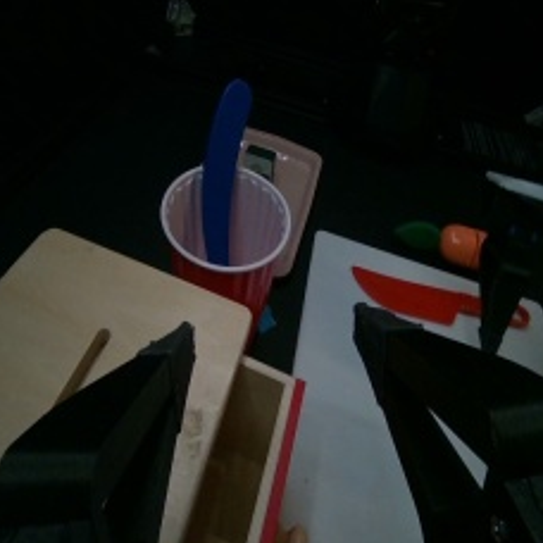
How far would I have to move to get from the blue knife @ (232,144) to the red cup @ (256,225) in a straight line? 5.4 centimetres
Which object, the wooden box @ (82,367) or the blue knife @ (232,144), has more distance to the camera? The blue knife
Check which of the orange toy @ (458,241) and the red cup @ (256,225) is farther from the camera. The orange toy
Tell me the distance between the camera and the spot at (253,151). 45.8 centimetres
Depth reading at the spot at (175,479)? 16.4 centimetres
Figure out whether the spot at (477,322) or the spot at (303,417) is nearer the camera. The spot at (303,417)
